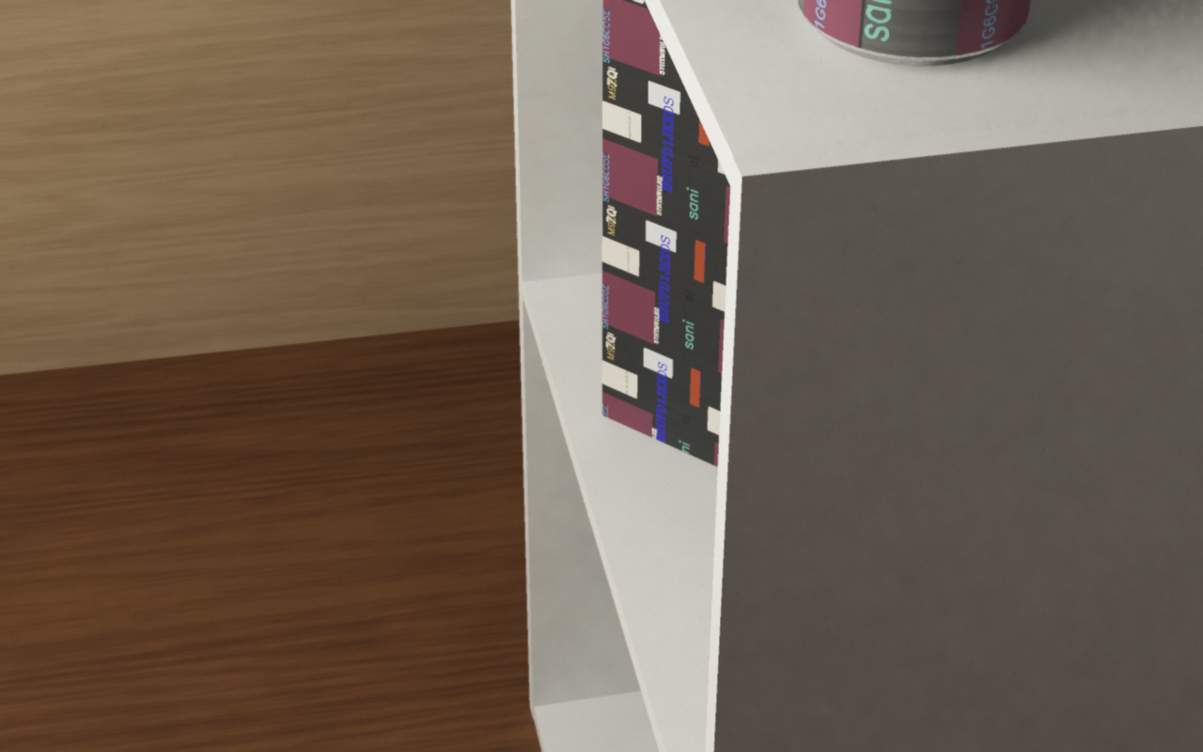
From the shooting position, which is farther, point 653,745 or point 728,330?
point 653,745

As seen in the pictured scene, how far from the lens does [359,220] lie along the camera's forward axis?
1410 mm

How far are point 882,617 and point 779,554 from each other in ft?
0.15

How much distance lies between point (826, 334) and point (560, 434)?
48.7 cm

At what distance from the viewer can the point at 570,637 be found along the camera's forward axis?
1.16m

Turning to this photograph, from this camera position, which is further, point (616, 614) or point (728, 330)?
point (616, 614)

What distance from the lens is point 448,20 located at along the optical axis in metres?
1.33

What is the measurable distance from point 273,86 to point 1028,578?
788mm

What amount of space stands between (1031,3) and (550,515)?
1.727 feet

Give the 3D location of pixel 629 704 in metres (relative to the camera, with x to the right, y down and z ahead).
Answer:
(0.015, 0.180, 1.185)

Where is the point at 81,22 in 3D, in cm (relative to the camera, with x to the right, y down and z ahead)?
(-31.0, -21.1, 129.0)

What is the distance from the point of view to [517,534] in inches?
51.53

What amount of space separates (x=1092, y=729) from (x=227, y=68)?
785 millimetres

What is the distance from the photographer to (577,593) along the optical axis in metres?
1.14

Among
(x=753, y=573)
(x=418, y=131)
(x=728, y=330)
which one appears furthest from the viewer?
(x=418, y=131)

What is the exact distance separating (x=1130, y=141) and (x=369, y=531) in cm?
80.4

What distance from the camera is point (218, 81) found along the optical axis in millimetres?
1330

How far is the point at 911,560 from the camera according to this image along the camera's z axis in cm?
65.2

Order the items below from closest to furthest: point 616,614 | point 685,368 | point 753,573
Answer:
point 753,573
point 685,368
point 616,614

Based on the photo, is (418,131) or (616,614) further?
(418,131)

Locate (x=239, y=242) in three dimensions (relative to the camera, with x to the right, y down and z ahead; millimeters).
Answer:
(-235, -87, 1403)

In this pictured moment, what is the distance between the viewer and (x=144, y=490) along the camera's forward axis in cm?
134.0

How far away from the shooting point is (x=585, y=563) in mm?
1126
